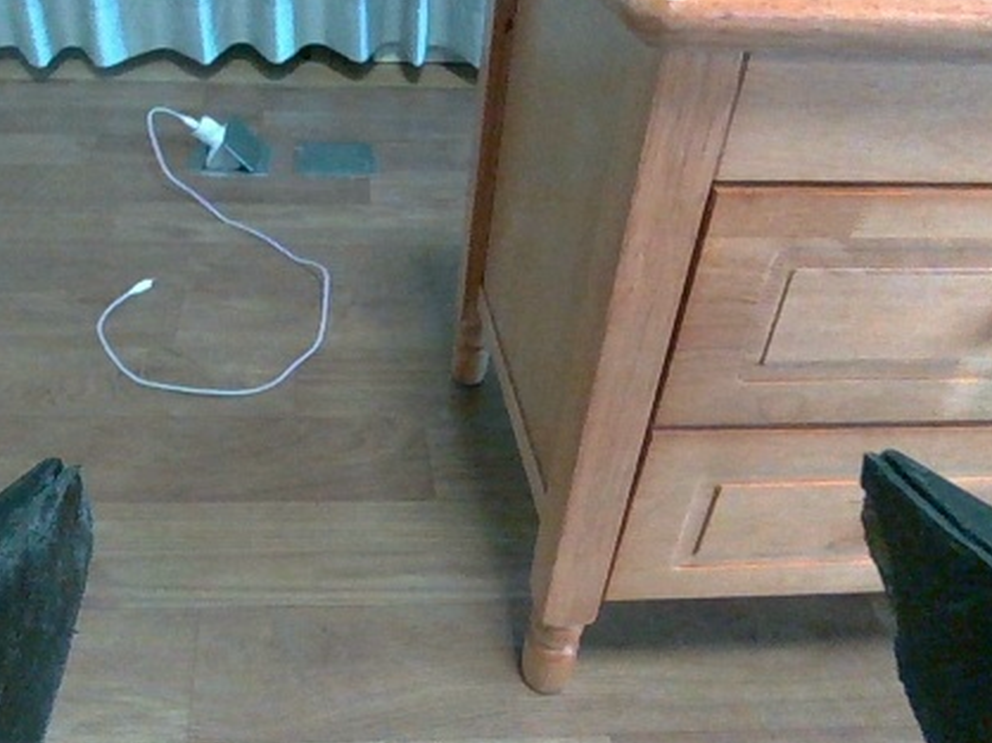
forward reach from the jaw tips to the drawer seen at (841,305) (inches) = 13
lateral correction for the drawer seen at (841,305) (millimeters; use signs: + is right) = 234
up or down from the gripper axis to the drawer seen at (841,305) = down
